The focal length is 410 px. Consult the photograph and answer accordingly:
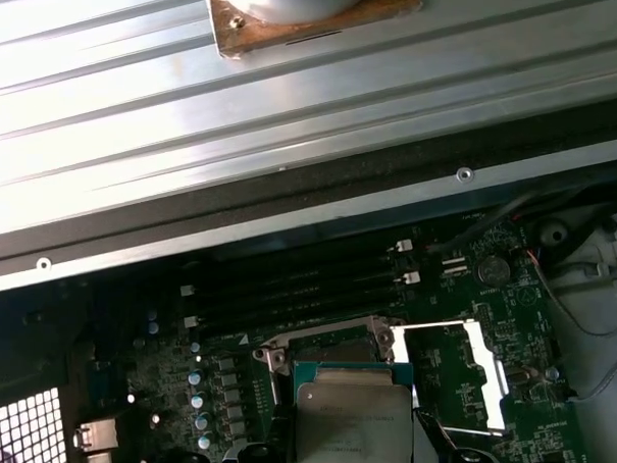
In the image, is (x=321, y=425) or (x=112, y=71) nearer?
(x=321, y=425)

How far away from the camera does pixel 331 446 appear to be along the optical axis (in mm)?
144

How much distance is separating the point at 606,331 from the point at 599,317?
1.0cm

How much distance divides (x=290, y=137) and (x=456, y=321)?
0.565ft

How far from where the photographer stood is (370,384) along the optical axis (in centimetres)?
15.2

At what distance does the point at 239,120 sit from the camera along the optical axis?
0.980 ft

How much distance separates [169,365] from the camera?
0.269 meters

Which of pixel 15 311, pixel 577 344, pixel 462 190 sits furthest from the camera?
pixel 577 344

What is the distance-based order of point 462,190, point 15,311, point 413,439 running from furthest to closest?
point 15,311, point 413,439, point 462,190

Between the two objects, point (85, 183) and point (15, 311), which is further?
point (85, 183)

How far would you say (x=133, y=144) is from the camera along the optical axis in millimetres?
304

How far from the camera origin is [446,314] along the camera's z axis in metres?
0.271

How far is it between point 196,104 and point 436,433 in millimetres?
269

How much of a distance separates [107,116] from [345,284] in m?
0.220

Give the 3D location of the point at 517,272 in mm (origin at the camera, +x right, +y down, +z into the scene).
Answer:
(140, 28, 271)

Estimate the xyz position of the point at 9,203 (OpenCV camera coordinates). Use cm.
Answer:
(-22.9, -2.2, 30.4)

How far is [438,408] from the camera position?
26.5cm

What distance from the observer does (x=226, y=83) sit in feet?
0.998

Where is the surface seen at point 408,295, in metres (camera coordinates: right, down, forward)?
(0.067, 0.043, 0.272)

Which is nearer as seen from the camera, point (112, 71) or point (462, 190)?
point (462, 190)

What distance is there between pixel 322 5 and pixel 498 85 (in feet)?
0.449

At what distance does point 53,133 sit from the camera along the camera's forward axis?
30.9 centimetres

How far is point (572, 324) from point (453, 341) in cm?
7.9
